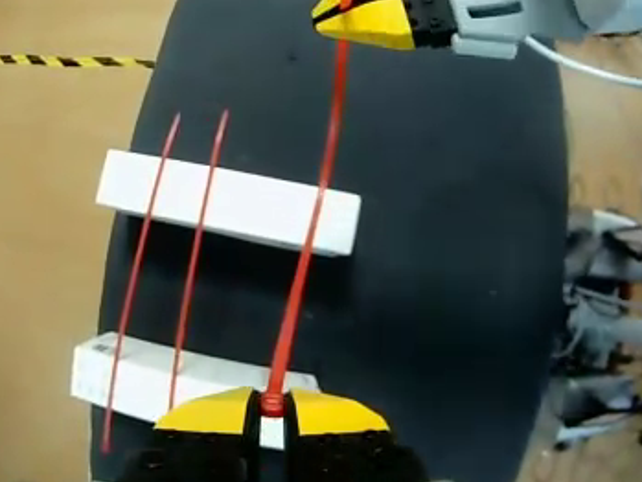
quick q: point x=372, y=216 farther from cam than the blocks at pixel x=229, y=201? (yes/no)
Yes.
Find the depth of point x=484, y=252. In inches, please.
The camera is 21.3 in from point x=484, y=252.
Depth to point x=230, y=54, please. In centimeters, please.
Looks like 51.0 cm.
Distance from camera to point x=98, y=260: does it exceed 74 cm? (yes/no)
Yes.
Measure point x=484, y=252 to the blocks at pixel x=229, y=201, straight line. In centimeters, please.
Best guess: 37.4 cm.
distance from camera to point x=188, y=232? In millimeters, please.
About 486 mm from the camera.
